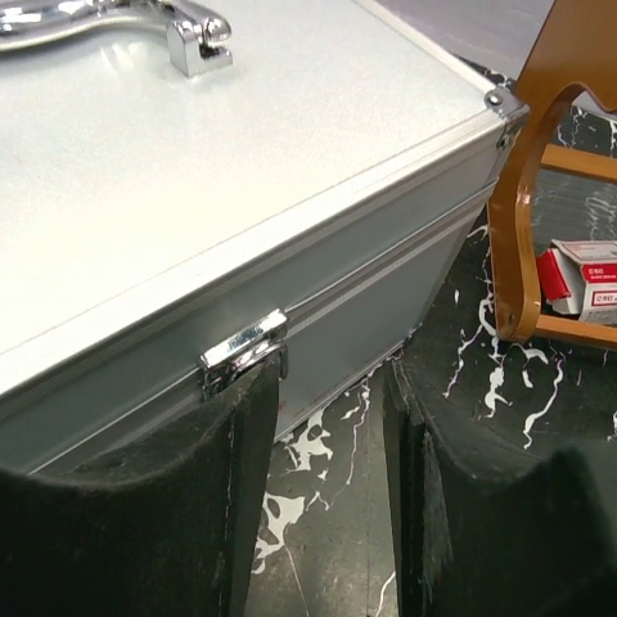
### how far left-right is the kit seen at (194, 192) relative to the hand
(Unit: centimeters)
3.4 left

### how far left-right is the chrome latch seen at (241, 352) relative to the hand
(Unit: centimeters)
2.6 left

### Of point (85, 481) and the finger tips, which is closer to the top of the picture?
the finger tips

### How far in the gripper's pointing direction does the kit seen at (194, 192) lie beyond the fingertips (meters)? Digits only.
0.026

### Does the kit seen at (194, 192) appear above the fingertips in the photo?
yes

